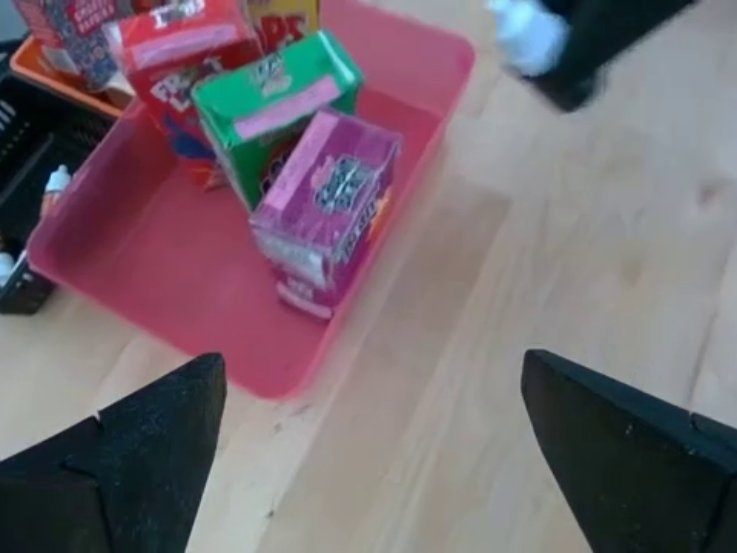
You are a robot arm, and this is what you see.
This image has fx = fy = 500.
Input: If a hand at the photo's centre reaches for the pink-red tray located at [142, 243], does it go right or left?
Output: Left
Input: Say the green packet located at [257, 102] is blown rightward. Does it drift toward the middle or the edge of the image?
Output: The middle
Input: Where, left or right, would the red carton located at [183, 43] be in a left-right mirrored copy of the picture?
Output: Right
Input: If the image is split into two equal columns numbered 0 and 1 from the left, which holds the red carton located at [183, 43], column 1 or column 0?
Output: Column 0
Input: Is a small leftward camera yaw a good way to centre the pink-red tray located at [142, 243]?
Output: Yes
